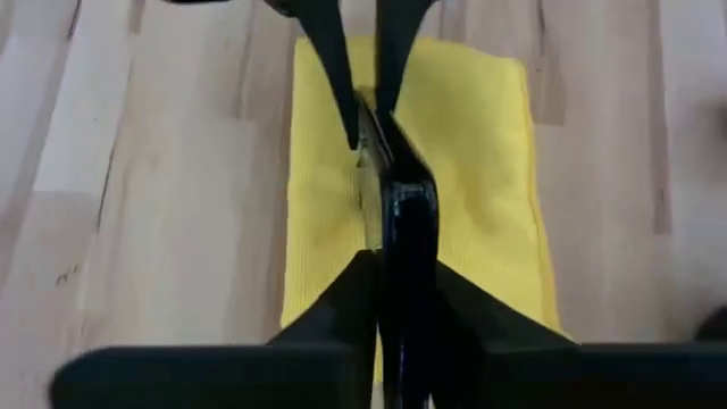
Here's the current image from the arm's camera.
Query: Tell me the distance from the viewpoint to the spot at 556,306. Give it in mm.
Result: 208 millimeters
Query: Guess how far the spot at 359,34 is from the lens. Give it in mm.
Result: 241 millimeters
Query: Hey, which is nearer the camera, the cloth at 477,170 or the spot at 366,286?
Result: the spot at 366,286
